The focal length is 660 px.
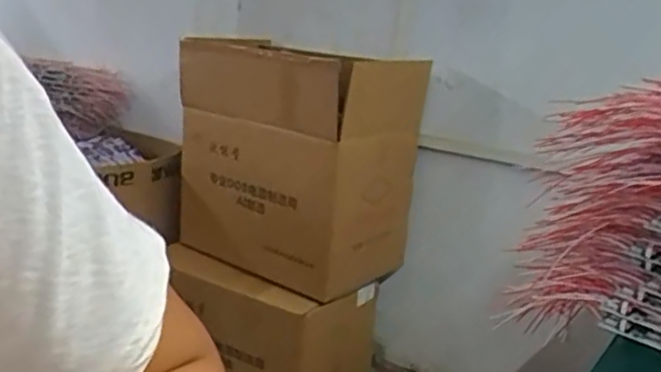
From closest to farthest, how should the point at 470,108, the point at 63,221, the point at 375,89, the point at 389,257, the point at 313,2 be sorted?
the point at 63,221, the point at 375,89, the point at 470,108, the point at 389,257, the point at 313,2

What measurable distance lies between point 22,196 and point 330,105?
3.723 feet

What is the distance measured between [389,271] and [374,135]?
39.4 centimetres

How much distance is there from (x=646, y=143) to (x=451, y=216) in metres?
0.922

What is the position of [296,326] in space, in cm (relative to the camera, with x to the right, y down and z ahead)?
(-7.6, 31.3, 147.4)

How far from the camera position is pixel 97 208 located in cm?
28.8

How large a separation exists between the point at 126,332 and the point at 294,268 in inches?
44.18

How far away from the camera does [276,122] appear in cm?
147.2

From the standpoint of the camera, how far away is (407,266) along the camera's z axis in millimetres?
1715

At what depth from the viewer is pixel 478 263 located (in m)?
1.406

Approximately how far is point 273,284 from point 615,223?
939mm

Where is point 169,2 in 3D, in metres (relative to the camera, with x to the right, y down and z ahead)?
(-0.431, -0.493, 1.778)

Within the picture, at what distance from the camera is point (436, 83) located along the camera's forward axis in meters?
1.582

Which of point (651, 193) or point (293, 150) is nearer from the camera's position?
point (651, 193)

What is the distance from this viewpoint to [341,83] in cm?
135.1

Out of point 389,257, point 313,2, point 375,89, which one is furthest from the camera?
point 313,2

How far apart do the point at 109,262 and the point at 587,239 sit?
0.480 meters

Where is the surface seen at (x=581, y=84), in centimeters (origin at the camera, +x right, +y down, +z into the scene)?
(39.1, -15.7, 103.2)

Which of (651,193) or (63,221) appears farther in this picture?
(651,193)

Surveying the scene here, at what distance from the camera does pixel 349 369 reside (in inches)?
58.44

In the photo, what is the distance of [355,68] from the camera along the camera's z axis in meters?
1.314

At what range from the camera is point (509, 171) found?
115.9 centimetres

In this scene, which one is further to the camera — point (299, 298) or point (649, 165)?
point (299, 298)
